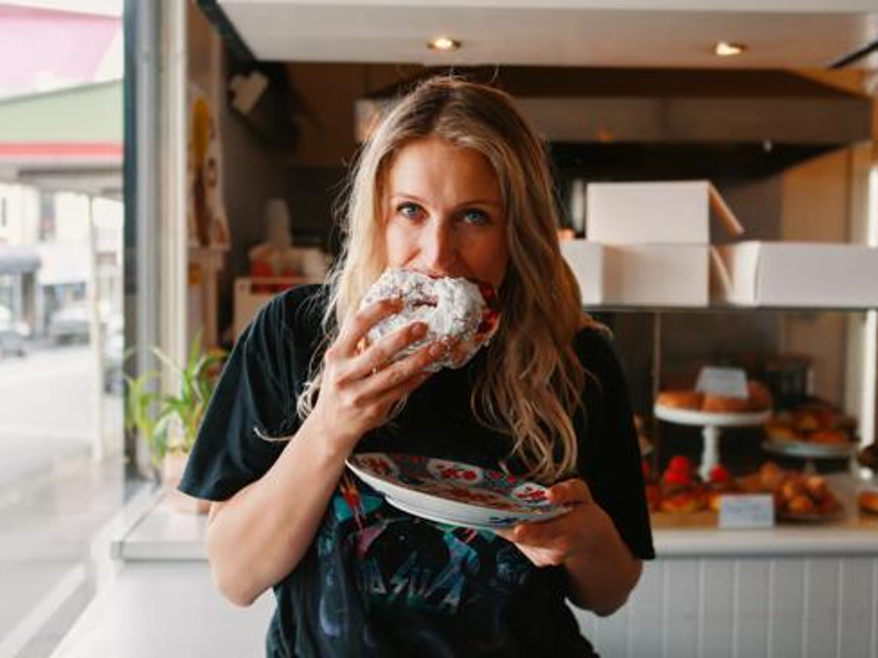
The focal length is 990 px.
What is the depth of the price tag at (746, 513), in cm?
212.1
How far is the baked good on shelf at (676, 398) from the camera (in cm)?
234.6
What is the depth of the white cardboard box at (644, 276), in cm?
228.5
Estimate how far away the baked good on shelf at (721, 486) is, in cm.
223.4
